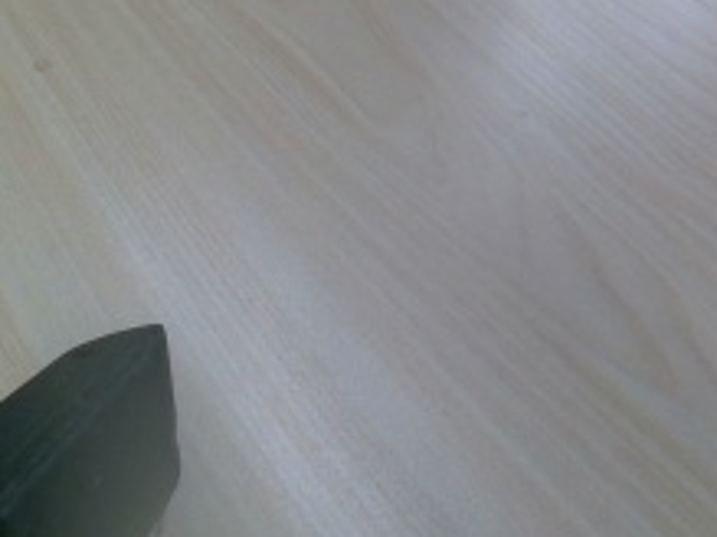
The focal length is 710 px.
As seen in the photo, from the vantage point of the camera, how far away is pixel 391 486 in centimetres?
16.3

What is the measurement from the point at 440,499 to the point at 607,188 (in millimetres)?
121

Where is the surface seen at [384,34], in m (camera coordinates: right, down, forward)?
(0.011, -0.086, 0.269)

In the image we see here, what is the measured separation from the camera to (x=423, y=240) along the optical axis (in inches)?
8.24

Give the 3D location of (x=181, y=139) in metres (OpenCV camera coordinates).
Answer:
(-0.054, -0.040, 0.229)

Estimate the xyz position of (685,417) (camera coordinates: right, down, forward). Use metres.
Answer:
(0.086, 0.039, 0.178)

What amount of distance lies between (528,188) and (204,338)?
11.1cm

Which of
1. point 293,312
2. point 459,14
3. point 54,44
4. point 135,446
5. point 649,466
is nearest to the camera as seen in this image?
point 135,446

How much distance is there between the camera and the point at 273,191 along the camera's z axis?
0.218m

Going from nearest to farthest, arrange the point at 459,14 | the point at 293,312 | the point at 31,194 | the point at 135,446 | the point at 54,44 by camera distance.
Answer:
the point at 135,446 → the point at 293,312 → the point at 31,194 → the point at 54,44 → the point at 459,14

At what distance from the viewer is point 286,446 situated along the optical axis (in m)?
0.169

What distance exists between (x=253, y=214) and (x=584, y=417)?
109 mm

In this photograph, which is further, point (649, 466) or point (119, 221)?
point (119, 221)

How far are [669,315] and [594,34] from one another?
0.441 feet

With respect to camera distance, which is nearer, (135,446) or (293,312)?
(135,446)

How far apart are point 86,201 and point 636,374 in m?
0.161

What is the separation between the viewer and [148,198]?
8.39 inches

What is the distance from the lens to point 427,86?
0.828 ft

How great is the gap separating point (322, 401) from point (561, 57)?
0.170m

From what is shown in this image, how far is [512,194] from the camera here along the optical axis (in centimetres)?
22.3

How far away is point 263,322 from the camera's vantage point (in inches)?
7.45

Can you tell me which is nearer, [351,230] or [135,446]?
[135,446]

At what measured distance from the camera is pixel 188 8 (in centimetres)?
27.0
